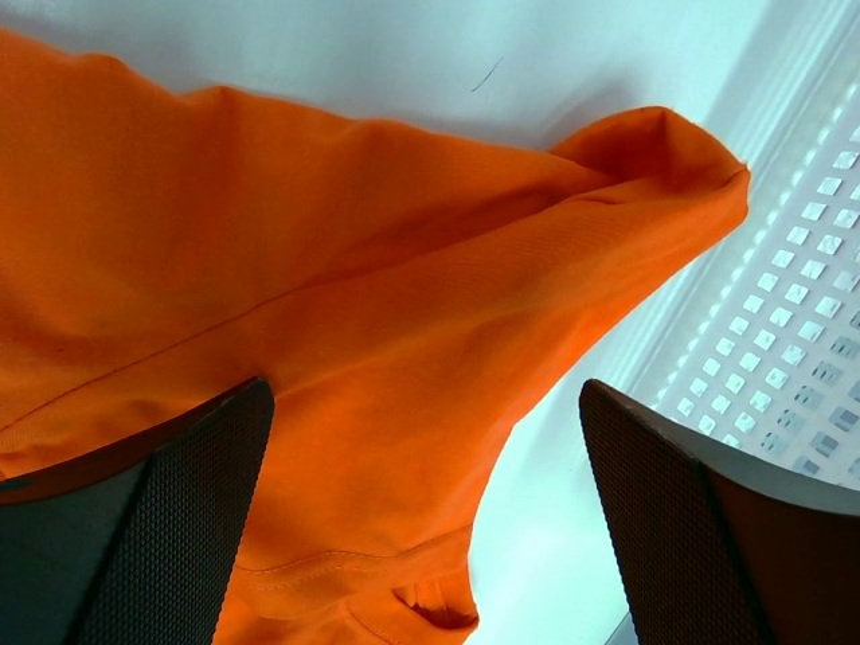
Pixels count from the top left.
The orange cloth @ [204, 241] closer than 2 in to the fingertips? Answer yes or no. No
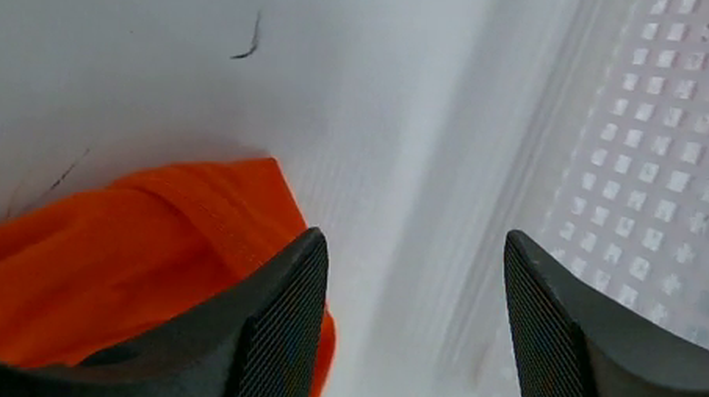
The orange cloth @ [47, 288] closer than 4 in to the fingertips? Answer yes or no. Yes
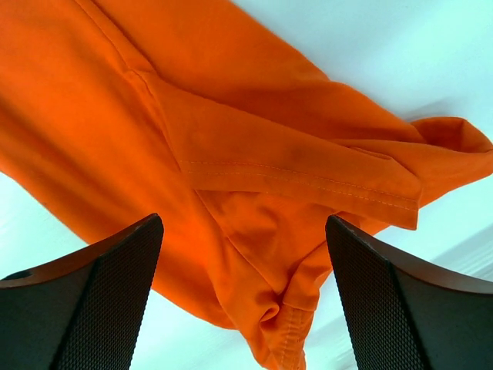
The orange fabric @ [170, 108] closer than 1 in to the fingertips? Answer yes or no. No
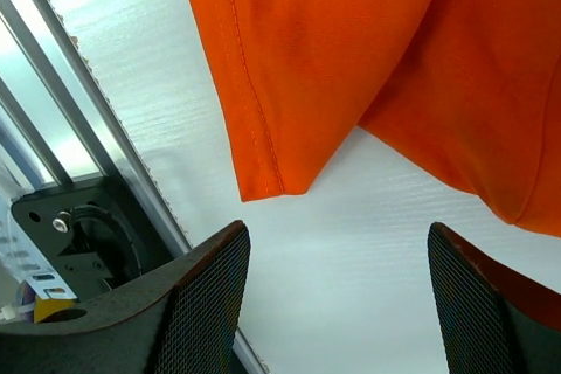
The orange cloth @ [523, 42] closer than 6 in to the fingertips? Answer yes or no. Yes
